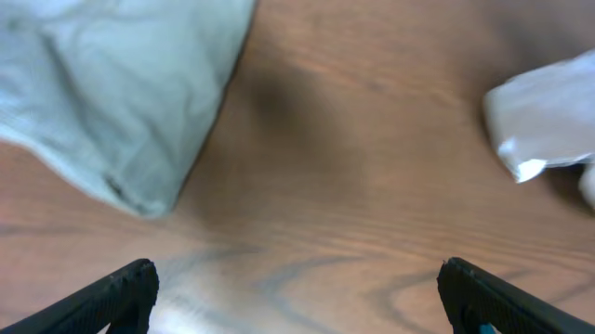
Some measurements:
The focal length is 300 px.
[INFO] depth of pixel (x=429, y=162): 33.4 centimeters
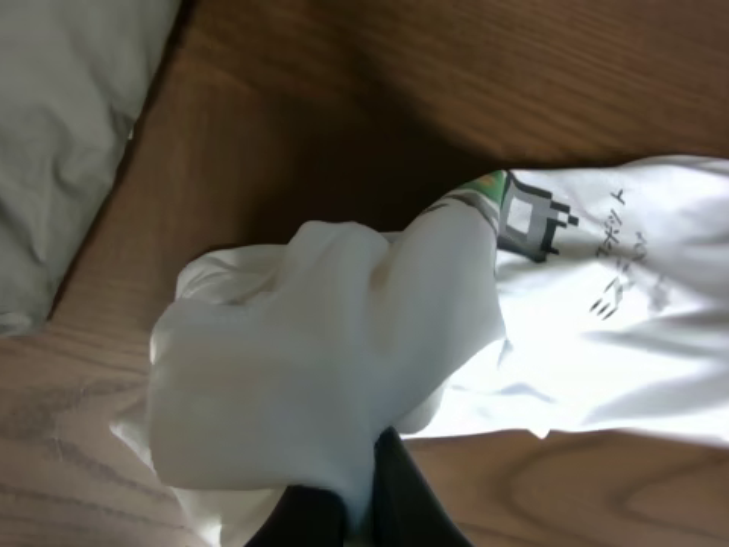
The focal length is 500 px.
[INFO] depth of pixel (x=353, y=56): 31.6 centimeters
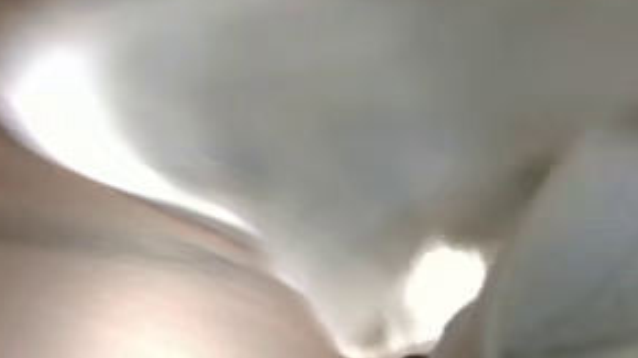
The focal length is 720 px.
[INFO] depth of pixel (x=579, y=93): 14.3 centimeters
